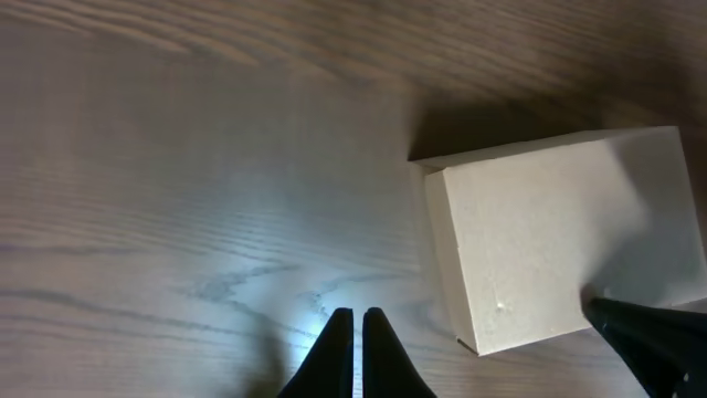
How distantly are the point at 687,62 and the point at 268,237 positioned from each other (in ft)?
1.565

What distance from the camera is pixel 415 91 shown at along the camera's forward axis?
1.127 feet

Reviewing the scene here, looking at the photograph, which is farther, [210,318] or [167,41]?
[210,318]

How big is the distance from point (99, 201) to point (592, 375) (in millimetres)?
569

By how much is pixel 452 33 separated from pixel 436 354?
333mm

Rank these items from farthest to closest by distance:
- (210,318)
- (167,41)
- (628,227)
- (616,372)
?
1. (616,372)
2. (210,318)
3. (167,41)
4. (628,227)

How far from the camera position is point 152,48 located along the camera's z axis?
0.998ft

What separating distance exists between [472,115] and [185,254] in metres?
0.309

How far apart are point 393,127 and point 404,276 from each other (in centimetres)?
15.3

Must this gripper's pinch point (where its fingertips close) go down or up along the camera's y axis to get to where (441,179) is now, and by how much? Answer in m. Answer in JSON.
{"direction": "up", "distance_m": 0.048}

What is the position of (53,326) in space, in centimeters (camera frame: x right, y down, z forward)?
(-28.1, 11.8, 33.0)

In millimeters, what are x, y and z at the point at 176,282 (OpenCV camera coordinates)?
(-171, 79, 340)

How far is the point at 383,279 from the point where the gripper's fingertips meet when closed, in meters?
0.281

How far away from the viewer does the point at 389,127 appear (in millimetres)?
345

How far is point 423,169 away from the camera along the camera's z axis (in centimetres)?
33.5

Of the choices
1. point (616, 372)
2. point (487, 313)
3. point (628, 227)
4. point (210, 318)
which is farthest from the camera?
point (616, 372)

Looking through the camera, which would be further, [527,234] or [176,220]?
[176,220]

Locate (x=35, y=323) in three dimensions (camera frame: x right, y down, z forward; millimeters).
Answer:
(-295, 114, 327)

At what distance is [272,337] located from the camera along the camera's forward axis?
0.363m

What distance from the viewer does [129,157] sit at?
316mm

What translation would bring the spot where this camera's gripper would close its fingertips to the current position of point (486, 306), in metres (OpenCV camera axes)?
(0.093, 0.042, 0.157)

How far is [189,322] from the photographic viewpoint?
0.348 metres

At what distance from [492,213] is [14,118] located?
394mm

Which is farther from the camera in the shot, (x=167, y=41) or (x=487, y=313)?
(x=167, y=41)

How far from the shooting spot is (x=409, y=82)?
1.119ft

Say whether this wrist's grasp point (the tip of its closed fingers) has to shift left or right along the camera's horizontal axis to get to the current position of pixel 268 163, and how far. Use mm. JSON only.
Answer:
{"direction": "left", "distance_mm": 80}

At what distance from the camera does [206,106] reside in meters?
0.318
